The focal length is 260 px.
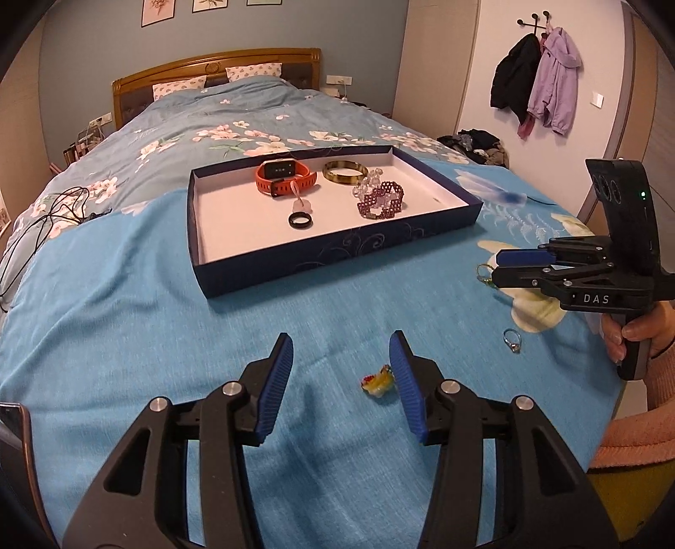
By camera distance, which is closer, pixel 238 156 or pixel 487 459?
pixel 487 459

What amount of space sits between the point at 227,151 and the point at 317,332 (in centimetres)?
50.8

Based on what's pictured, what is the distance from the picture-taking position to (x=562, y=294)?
0.132 m

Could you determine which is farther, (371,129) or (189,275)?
(371,129)

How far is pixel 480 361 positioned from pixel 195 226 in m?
0.244

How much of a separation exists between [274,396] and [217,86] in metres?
2.070

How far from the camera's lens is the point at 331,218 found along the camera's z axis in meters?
0.256

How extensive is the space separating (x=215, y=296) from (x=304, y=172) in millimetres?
200

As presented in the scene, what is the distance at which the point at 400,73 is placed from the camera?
79.86 inches

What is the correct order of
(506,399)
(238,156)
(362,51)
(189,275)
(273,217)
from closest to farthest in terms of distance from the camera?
(506,399) → (189,275) → (273,217) → (238,156) → (362,51)

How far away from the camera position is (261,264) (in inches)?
6.86

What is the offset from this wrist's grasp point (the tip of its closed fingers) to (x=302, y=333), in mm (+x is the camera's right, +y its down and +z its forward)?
(-24, 4, 30)

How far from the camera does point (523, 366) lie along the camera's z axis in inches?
5.90

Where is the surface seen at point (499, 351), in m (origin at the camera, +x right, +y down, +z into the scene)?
(0.117, 0.059, 0.160)

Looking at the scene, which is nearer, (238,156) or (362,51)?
(238,156)

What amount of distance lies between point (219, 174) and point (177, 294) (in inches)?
7.05

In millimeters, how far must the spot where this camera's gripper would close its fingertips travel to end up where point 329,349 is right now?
28

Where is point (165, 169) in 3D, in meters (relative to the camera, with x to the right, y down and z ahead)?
(-0.374, -0.220, 0.430)

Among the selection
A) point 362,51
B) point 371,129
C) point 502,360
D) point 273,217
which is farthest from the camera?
point 362,51

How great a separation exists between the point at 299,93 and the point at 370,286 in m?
1.850

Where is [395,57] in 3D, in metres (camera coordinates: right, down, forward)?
(0.557, -2.158, 1.909)

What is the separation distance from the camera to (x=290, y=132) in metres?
0.805

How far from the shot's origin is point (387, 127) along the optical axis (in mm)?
1000

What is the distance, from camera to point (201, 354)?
0.139 meters

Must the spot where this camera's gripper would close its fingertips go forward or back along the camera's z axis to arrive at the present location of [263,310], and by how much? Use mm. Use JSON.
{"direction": "forward", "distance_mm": 40}

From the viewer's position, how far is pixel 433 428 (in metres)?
0.061

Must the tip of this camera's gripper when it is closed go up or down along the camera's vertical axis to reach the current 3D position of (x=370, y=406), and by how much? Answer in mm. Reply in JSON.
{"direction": "down", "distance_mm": 39}
